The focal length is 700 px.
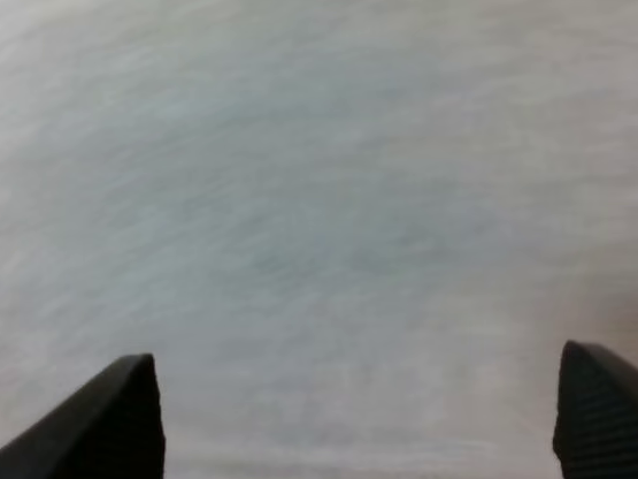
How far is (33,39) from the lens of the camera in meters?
0.564

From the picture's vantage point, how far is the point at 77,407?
0.289ft

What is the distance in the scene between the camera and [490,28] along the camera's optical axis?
0.381 metres

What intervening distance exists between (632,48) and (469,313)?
0.151 metres

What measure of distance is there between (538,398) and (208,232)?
216mm

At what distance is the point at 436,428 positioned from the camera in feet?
1.110

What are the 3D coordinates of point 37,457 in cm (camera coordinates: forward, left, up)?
(7.6, 3.0, -2.3)

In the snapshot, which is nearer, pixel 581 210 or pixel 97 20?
pixel 581 210

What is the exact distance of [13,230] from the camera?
0.517m

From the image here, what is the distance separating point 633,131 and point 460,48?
0.104m

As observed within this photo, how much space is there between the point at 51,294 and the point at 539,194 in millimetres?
328

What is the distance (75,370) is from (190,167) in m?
0.150

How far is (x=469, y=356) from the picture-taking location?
0.340 metres

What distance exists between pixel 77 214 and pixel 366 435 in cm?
26.3

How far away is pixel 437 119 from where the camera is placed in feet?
1.249

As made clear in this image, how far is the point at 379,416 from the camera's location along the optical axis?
1.156ft

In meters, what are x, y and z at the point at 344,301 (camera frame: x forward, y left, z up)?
(0.378, -0.014, -0.033)

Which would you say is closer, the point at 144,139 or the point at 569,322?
the point at 569,322

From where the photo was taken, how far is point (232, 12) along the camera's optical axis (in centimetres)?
47.2

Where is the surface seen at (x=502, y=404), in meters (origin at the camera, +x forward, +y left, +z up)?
(0.327, -0.086, -0.077)
